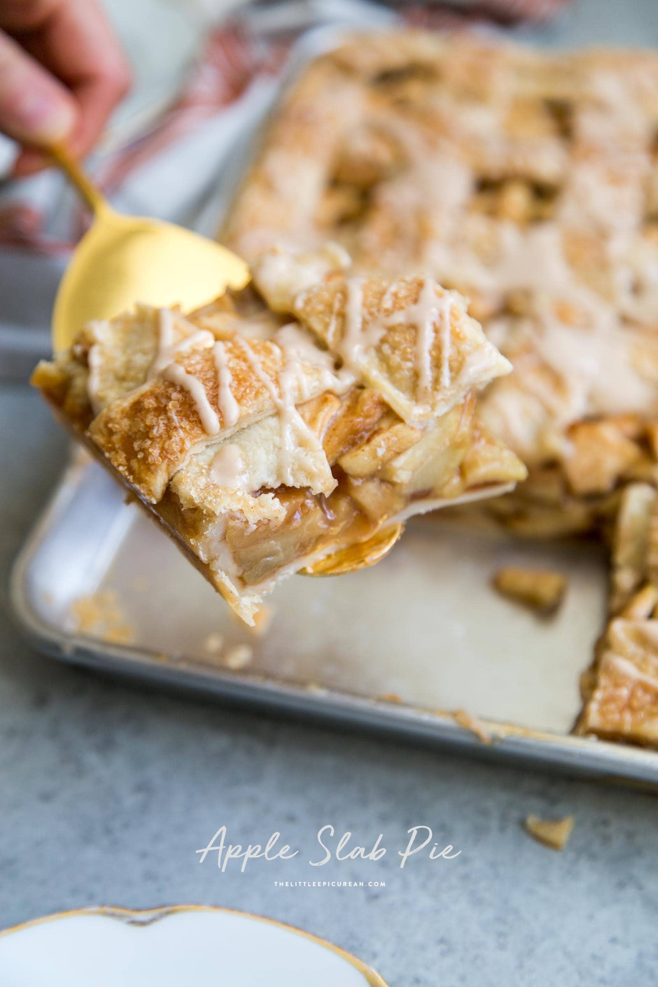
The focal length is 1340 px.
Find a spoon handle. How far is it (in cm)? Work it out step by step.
Position in the image: (80, 180)
Edges: (52, 144), (105, 211)
Size in pixels = sqrt((105 - 52)^2 + (211 - 144)^2) = 85 px
True size ≈ 2.2 cm
Depth = focal length * true size / size in pixels = 1340 * 2.2 / 85 = 34.7 cm
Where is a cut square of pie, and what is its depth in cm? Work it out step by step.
Position in the image: (285, 417)
Edges: (72, 428), (506, 369)
Size in pixels = sqrt((506 - 72)^2 + (428 - 369)^2) = 438 px
True size ≈ 8.9 cm
Depth = focal length * true size / size in pixels = 1340 * 8.9 / 438 = 27.2 cm
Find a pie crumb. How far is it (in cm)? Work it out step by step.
Position in the image: (532, 587)
Edges: (493, 578), (563, 595)
Size in pixels = sqrt((563 - 493)^2 + (595 - 578)^2) = 72 px
True size ≈ 1.8 cm
Depth = focal length * true size / size in pixels = 1340 * 1.8 / 72 = 33.5 cm
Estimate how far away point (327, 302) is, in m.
0.278
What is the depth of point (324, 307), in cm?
27.8
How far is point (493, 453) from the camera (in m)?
0.287
